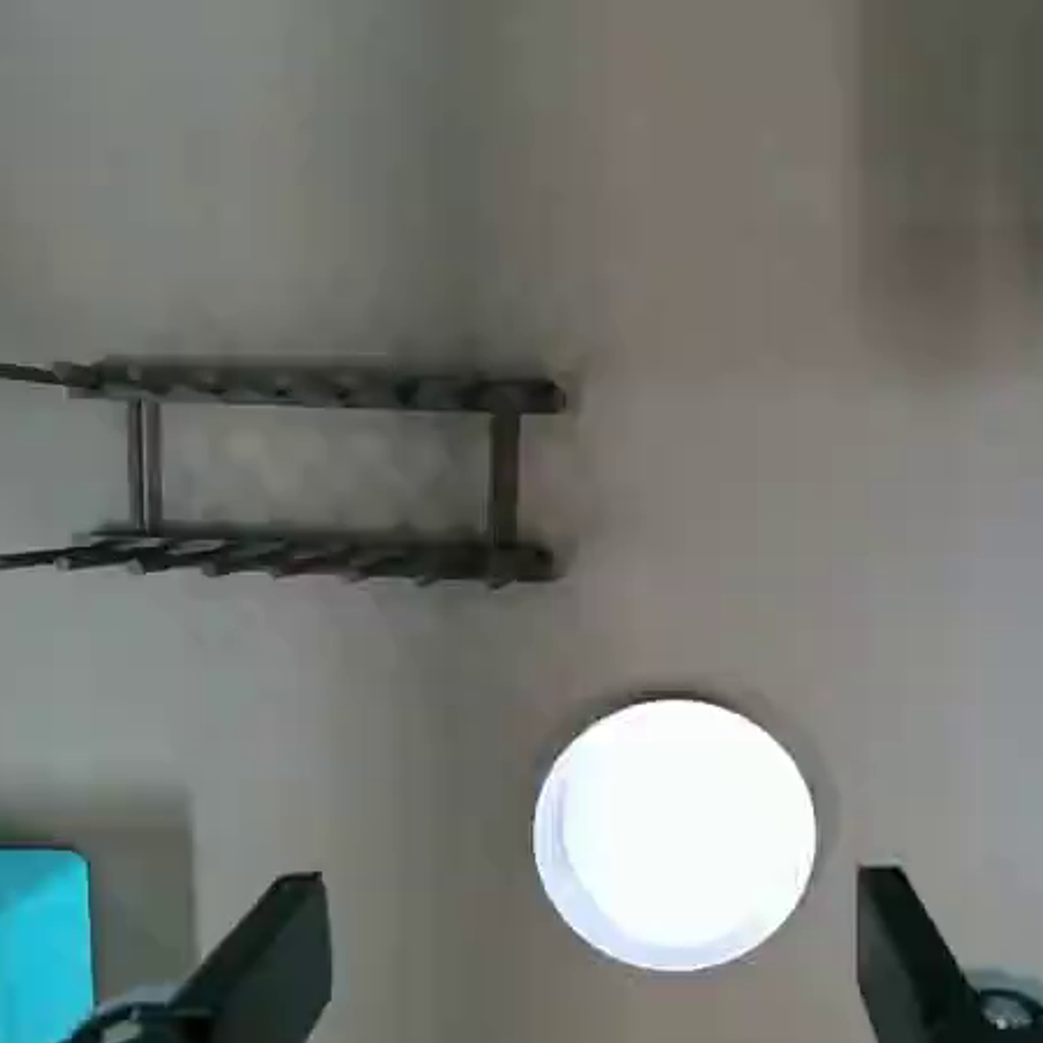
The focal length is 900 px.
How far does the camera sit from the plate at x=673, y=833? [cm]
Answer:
60.4 centimeters
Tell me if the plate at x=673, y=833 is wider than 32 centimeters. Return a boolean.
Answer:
false
